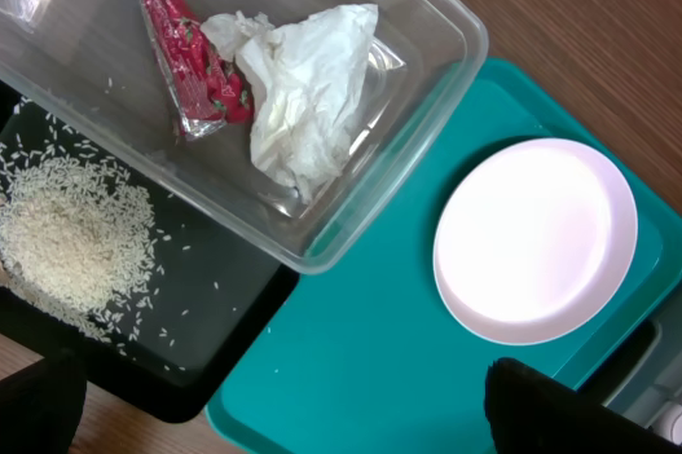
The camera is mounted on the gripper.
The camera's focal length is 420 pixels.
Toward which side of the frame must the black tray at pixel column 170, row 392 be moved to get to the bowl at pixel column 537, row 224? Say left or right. right
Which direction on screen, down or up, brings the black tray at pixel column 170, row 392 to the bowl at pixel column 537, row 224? up
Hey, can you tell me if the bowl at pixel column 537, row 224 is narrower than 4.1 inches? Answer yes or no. No
